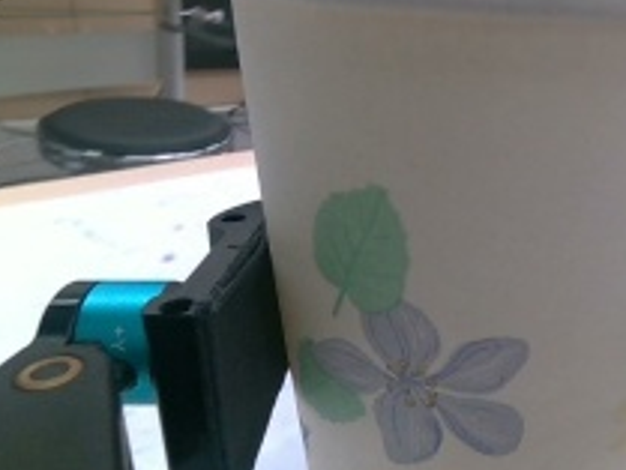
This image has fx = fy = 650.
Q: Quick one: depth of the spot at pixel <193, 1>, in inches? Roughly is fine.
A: Around 101 in
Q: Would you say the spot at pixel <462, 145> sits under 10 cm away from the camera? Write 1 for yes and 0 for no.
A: 1
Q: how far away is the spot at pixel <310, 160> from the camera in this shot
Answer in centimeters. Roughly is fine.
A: Around 7 cm
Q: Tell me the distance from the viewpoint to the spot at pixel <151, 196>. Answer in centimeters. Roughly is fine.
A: Around 40 cm
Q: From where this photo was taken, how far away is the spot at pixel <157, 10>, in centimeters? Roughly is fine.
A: Around 196 cm
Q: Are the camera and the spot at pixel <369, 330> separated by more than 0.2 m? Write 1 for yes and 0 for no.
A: 0
